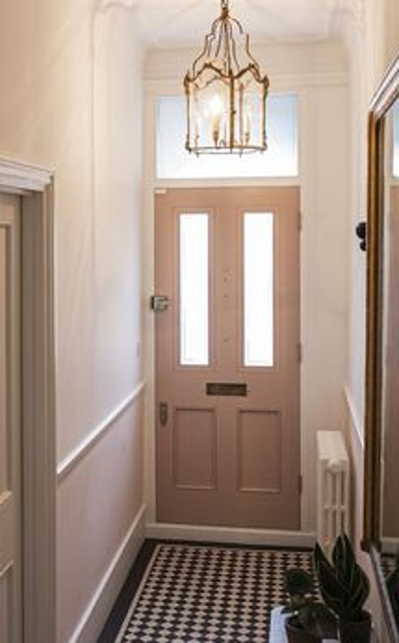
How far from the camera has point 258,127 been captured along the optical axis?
5106mm

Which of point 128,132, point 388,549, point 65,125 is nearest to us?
point 388,549

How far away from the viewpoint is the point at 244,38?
4.79 metres

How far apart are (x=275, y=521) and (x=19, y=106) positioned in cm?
319

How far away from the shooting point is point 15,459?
297 cm

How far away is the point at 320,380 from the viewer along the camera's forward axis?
5031mm

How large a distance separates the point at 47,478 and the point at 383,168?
1523 mm

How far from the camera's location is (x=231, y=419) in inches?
203

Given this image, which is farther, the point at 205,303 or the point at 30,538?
the point at 205,303

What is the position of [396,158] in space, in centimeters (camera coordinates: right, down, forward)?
(50, -41, 230)

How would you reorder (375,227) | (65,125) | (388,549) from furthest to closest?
(65,125) → (375,227) → (388,549)

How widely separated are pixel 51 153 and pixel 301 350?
2.38 meters

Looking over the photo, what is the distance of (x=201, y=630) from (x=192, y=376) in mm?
1619

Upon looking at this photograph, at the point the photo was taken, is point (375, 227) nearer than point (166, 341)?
Yes

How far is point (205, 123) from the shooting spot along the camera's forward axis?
4.89 meters

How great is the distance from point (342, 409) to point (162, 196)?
5.21ft

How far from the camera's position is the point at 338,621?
2.78m

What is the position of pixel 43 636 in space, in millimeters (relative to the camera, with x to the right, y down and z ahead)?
(-553, 1116, 3063)

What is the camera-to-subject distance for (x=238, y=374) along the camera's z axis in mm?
5119

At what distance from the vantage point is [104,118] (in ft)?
13.1

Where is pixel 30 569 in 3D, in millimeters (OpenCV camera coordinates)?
(-597, 876, 3058)

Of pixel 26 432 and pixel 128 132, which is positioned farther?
pixel 128 132

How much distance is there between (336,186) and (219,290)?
34.3 inches
